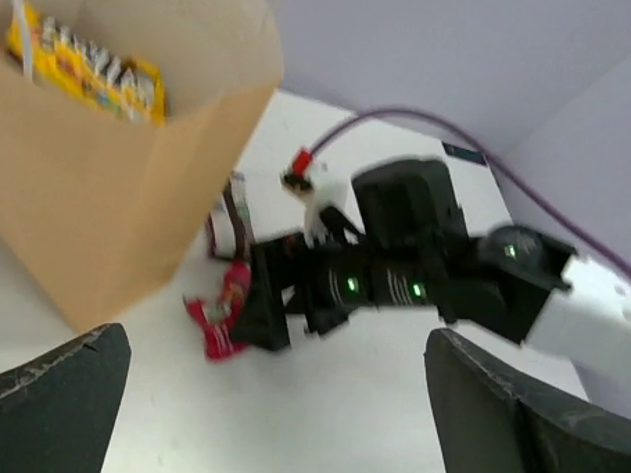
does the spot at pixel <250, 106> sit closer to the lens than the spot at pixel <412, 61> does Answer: Yes
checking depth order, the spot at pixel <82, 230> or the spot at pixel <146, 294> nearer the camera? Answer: The spot at pixel <82, 230>
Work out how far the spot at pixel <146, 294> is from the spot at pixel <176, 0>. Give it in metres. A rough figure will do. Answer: 0.26 m
